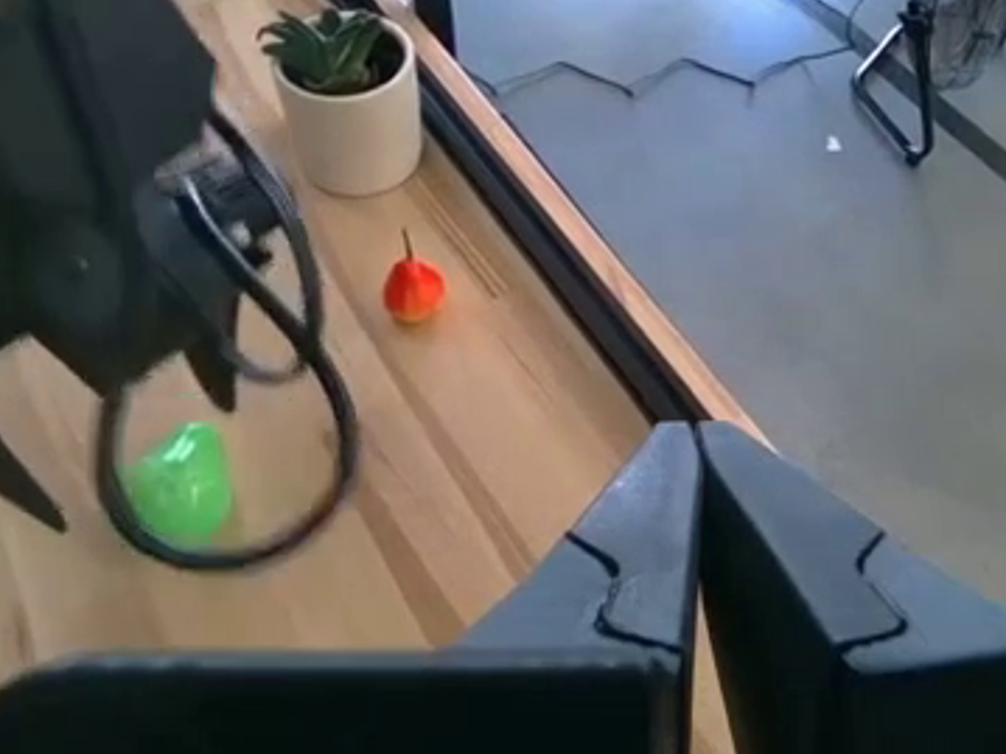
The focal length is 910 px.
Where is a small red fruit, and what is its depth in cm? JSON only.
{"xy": [413, 284], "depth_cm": 46.1}
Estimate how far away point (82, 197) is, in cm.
23.4
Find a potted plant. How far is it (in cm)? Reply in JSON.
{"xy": [343, 54], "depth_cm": 48.3}
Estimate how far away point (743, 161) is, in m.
1.828
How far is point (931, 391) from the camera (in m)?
1.534
